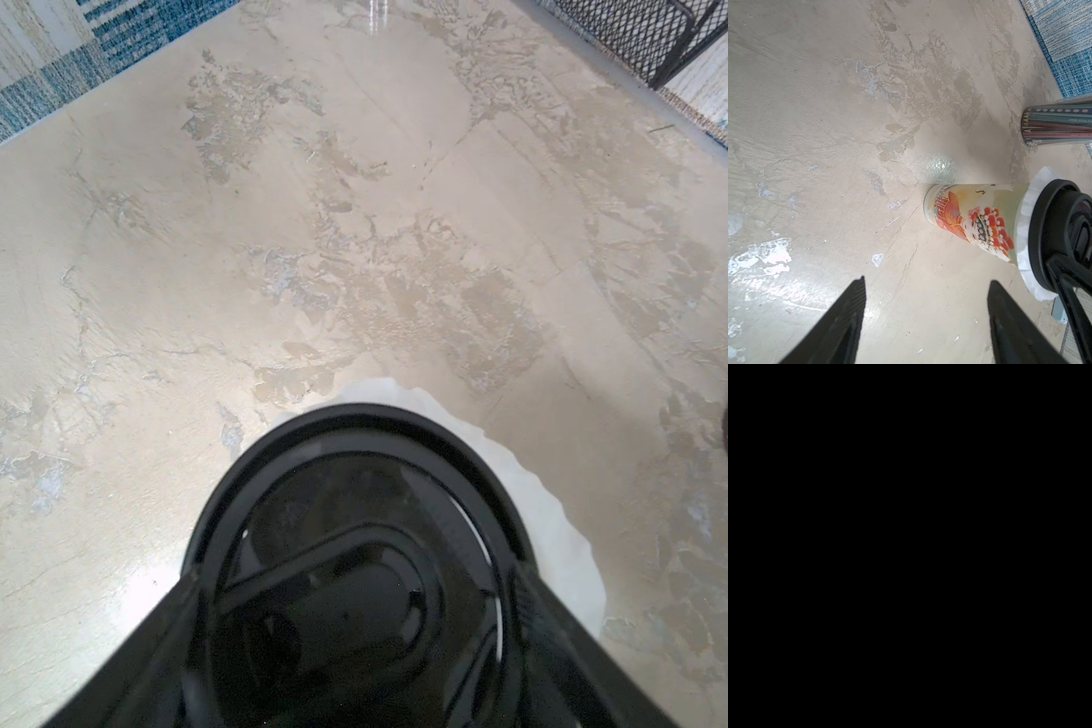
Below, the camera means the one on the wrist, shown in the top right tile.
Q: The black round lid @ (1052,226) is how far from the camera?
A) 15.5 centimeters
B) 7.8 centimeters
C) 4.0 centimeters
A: A
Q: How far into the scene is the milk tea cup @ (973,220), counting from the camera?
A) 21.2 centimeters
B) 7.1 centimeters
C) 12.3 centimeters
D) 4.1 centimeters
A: A
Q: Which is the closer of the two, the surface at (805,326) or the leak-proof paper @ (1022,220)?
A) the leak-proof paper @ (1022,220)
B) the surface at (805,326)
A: A
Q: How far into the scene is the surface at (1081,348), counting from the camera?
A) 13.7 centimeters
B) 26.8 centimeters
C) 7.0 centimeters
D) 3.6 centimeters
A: A
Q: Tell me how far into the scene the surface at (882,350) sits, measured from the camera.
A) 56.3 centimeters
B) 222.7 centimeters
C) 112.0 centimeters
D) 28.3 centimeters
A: D
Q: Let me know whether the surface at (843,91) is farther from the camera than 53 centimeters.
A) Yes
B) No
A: B
